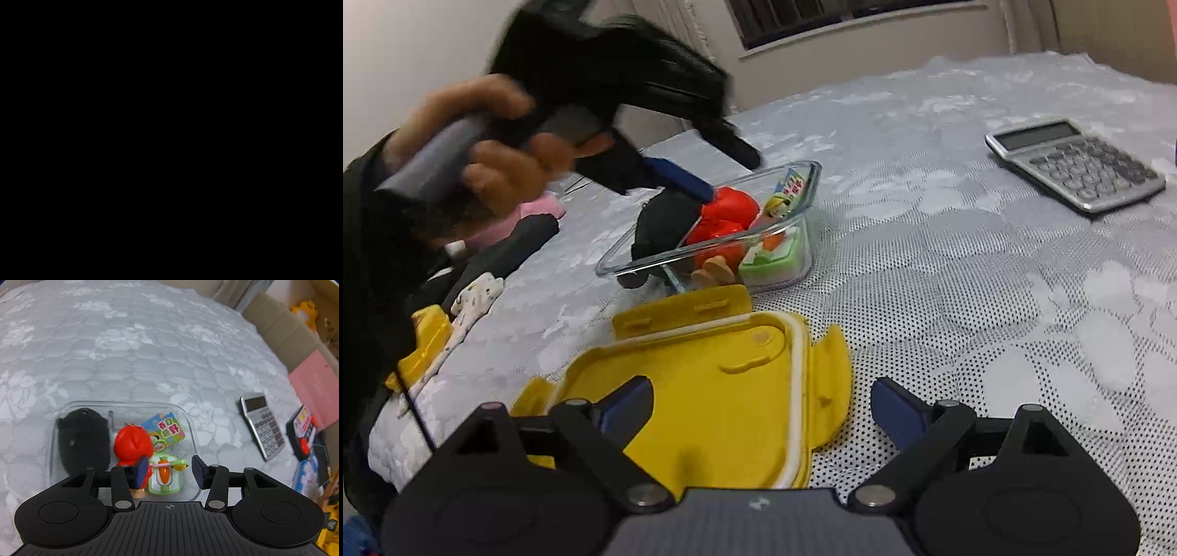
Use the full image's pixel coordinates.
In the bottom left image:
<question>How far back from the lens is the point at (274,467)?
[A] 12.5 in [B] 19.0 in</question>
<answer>[A]</answer>
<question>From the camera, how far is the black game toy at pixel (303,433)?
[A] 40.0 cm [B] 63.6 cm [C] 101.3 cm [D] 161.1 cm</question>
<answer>[A]</answer>
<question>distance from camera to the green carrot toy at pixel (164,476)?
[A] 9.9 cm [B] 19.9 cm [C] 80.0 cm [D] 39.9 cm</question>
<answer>[B]</answer>
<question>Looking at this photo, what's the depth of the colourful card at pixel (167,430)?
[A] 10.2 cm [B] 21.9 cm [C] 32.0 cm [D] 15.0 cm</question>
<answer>[B]</answer>
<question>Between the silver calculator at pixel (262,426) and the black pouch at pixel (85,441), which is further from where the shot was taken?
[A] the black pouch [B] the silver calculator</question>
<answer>[B]</answer>
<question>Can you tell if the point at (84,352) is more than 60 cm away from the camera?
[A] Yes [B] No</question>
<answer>[B]</answer>
